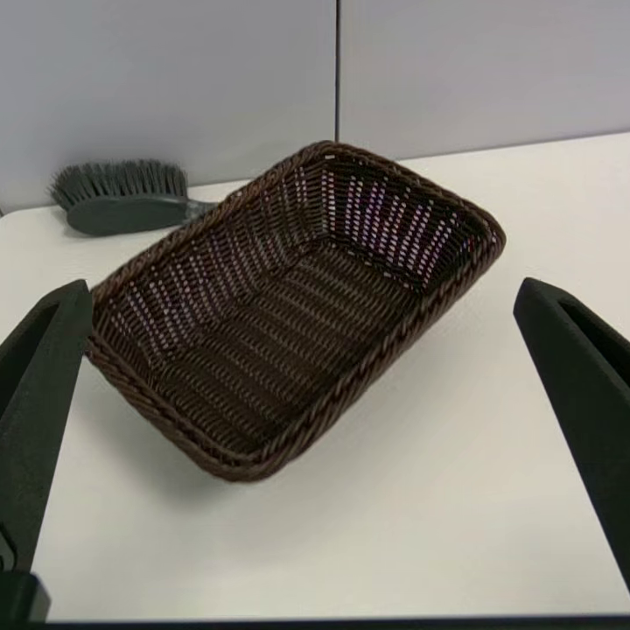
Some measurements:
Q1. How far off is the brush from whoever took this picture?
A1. 59.4cm

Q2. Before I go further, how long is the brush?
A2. 15.0cm

